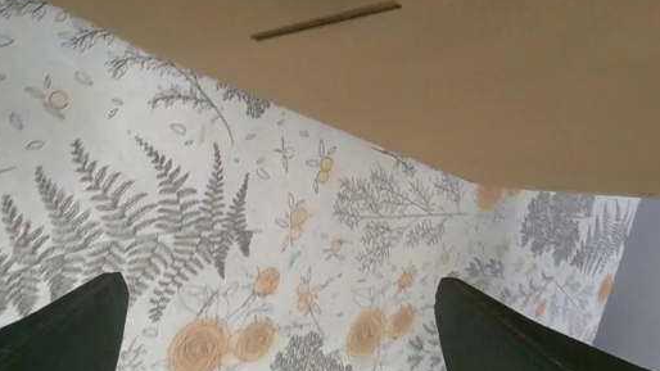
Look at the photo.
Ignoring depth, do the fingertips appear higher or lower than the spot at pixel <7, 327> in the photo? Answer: higher
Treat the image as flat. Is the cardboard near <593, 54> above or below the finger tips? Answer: above
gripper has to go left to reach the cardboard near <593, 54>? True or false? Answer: false
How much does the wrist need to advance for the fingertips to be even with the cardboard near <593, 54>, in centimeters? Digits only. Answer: 5.2
